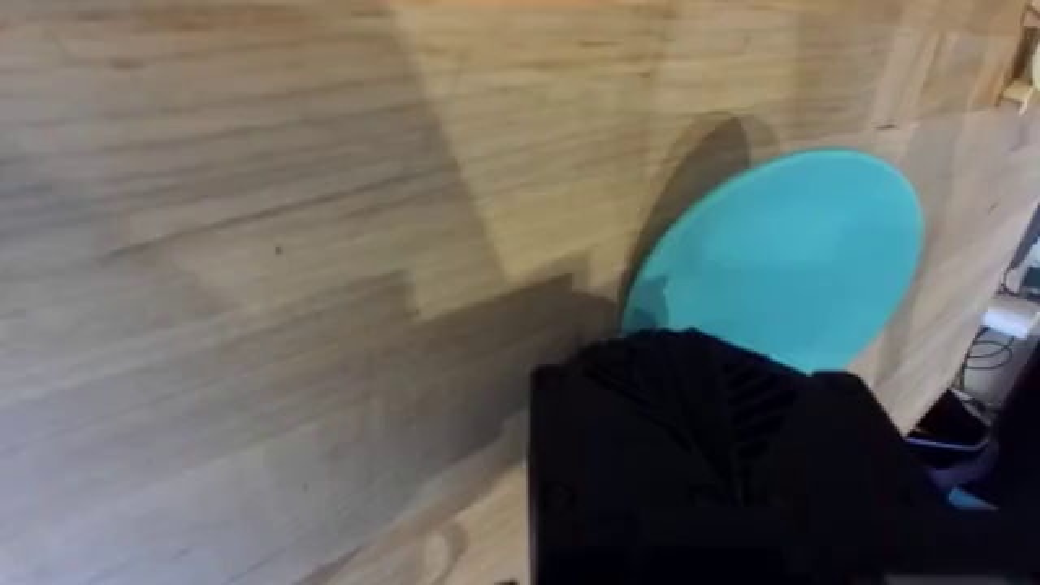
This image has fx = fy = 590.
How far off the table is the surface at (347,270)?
approximately 0.0 cm
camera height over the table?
approximately 10.5 cm
